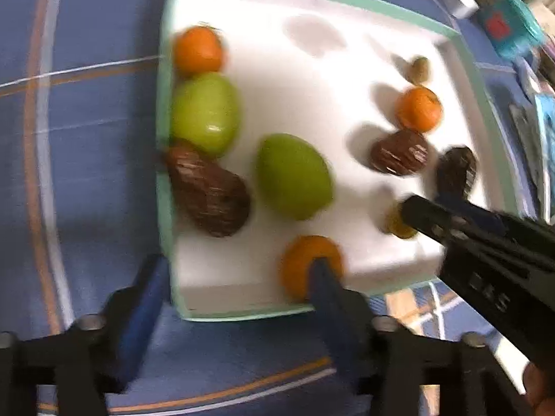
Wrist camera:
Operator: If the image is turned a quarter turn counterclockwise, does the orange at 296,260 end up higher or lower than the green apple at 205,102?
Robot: higher
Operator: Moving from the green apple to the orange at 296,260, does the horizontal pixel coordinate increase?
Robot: yes
